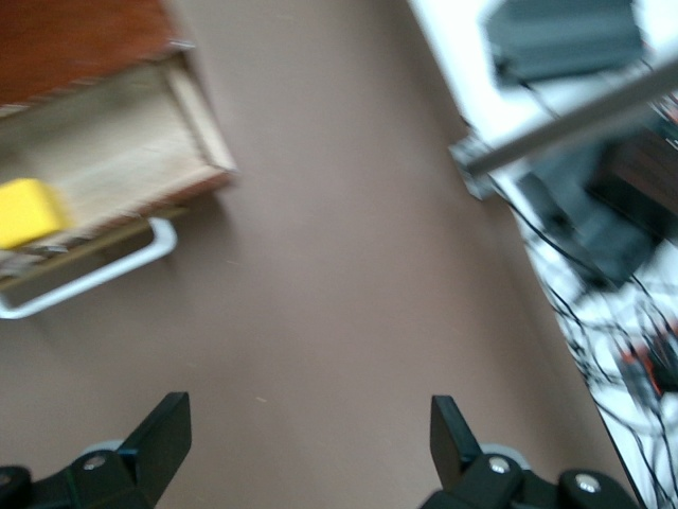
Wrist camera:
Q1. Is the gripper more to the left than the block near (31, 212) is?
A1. no

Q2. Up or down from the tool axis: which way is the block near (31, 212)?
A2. Move the gripper up.

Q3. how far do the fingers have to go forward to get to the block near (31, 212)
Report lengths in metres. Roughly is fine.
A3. 0.20 m or so.

